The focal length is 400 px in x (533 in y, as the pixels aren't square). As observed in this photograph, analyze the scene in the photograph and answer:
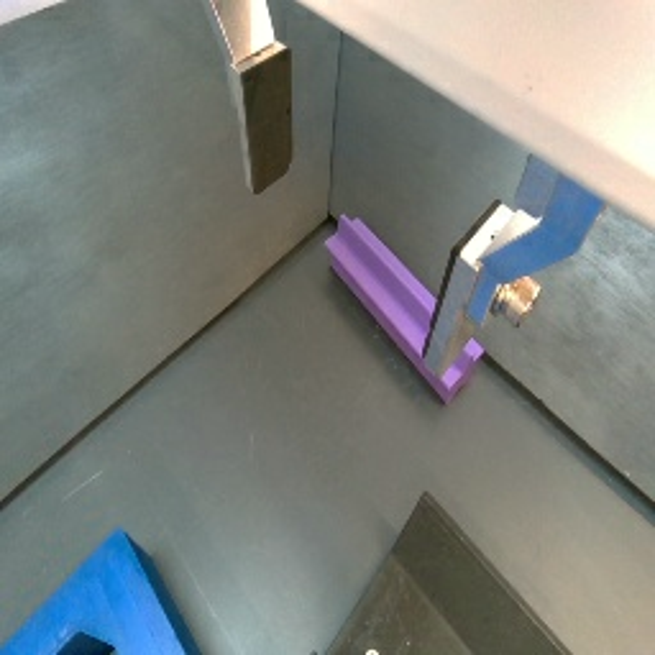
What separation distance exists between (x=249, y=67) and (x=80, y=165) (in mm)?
212

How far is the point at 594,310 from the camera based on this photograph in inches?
11.63

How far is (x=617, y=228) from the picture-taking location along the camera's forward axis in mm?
290

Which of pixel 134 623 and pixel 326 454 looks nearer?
pixel 134 623

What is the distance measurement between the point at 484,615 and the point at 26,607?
28.6 cm

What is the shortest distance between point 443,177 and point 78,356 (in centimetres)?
31.9

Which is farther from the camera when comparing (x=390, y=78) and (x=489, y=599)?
(x=390, y=78)

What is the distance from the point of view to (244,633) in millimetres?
249

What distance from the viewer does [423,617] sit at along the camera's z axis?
247 millimetres

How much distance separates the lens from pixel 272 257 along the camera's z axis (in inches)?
14.94

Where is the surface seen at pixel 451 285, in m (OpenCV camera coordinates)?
(0.038, -0.010, 0.114)

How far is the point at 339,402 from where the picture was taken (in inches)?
12.73

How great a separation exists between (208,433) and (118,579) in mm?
105

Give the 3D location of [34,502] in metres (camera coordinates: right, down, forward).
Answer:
(-0.205, 0.093, 0.286)

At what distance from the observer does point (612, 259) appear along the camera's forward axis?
291 millimetres

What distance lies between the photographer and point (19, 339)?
0.280m

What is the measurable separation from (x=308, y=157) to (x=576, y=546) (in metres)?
0.327

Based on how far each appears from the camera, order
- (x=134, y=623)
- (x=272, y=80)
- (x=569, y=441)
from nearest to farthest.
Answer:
1. (x=272, y=80)
2. (x=134, y=623)
3. (x=569, y=441)

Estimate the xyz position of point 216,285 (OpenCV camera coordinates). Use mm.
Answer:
(-91, -30, 353)

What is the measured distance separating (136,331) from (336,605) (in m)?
0.215

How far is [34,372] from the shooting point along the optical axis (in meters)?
0.286

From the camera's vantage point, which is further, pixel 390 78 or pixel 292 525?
pixel 390 78

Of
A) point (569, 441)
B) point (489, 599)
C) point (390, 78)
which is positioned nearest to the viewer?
point (489, 599)
